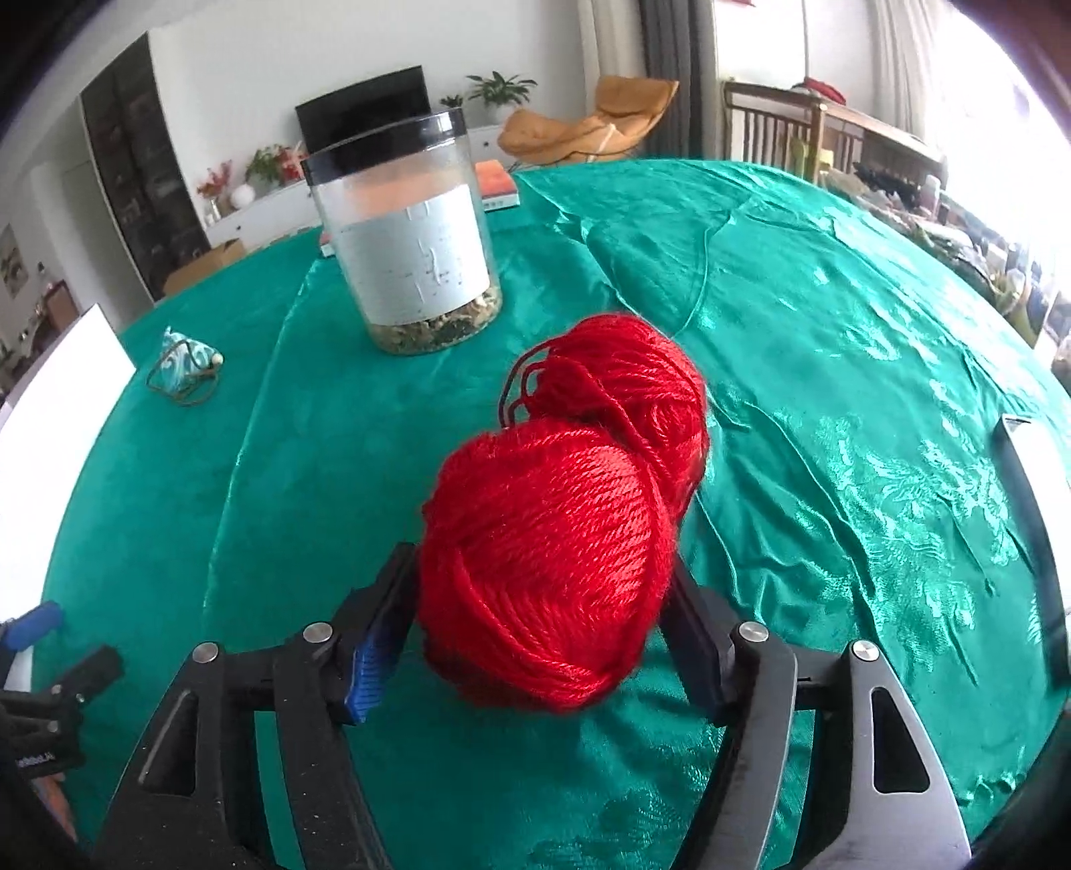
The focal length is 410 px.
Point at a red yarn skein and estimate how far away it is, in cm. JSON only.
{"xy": [563, 536], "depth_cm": 7.7}
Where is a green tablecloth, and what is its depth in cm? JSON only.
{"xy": [837, 349], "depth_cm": 17.5}
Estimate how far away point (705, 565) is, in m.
0.115
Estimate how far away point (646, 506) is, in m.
0.085
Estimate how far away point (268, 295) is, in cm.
31.6
